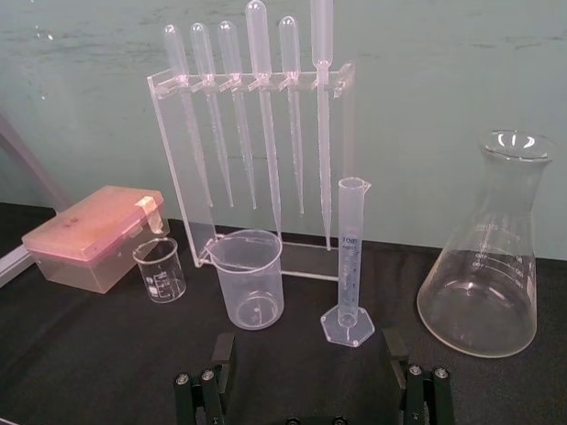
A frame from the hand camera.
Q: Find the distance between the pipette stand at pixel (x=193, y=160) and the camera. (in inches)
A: roughly 13.1 inches
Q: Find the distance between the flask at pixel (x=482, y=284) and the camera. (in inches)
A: roughly 10.3 inches
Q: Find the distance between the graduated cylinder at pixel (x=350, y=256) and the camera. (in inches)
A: roughly 9.9 inches
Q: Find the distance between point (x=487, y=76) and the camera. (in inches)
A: roughly 19.0 inches
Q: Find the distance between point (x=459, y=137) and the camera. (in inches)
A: roughly 21.0 inches
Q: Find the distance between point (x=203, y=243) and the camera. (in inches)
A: roughly 14.9 inches
